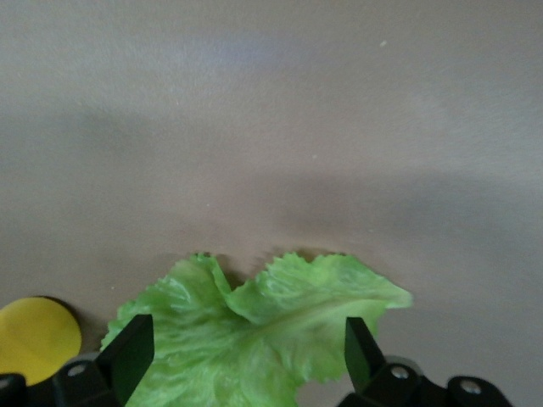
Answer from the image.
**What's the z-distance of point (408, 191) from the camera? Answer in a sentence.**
I'd estimate 6.5 inches.

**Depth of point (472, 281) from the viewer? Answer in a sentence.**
Its depth is about 6.9 inches.

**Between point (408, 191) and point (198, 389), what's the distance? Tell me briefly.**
Looks like 6.0 inches.

